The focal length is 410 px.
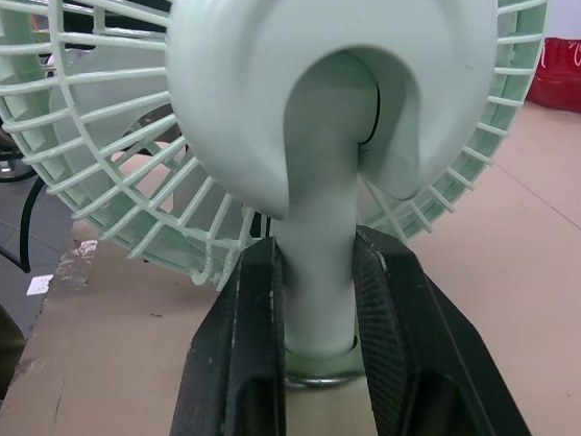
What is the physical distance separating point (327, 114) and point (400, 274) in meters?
0.03

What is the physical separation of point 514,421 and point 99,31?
0.355ft

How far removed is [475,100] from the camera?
6.7 cm

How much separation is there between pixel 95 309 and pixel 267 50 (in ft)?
0.79

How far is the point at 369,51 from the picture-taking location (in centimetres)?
6.0

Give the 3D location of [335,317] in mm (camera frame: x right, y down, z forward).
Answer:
(11, 24, 99)

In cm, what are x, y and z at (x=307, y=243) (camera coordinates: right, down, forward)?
(0.3, 0.5, 8.6)

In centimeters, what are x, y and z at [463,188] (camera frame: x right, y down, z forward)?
(5.0, -0.9, 11.9)

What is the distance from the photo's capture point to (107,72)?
0.09 m

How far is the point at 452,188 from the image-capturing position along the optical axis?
0.390ft

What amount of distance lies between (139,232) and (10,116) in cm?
3.8

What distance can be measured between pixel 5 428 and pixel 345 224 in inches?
8.04

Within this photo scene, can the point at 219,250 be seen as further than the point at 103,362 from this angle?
No

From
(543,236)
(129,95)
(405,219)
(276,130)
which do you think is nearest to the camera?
(276,130)

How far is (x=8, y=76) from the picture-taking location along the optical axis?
88mm

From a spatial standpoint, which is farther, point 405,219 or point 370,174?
point 405,219

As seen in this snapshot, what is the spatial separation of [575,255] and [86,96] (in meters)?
0.30

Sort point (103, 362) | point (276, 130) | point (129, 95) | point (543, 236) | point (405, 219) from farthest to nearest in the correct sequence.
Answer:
point (543, 236)
point (103, 362)
point (405, 219)
point (129, 95)
point (276, 130)

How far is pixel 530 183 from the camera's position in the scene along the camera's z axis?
349 millimetres

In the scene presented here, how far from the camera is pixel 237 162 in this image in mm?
61

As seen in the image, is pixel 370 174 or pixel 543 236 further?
pixel 543 236

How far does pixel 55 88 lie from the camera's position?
0.09 meters

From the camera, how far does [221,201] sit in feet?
0.33
